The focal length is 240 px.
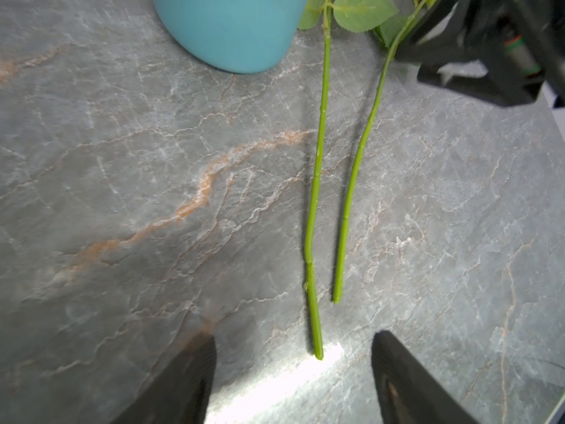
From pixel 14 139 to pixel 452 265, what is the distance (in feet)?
1.059

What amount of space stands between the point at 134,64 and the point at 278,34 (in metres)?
0.094

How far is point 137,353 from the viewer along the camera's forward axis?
0.124 m

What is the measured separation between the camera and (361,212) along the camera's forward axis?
0.639 feet

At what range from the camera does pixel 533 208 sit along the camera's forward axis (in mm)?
303

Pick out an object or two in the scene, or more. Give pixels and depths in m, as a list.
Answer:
- vase (234,32): 0.143 m

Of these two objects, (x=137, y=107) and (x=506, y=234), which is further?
(x=506, y=234)

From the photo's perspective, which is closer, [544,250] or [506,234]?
[506,234]

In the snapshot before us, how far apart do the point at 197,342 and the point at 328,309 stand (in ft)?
0.281

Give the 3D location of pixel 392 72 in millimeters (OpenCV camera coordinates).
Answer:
(119, -141, 250)

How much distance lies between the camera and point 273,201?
0.168 metres

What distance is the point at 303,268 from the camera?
6.53 inches

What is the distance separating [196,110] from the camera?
0.161 metres

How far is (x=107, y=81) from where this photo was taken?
145mm

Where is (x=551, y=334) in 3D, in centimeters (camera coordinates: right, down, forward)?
(30.2, 12.9, 25.8)

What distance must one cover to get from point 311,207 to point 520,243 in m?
0.285

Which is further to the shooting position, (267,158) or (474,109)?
(474,109)

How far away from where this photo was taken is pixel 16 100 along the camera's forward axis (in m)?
0.127
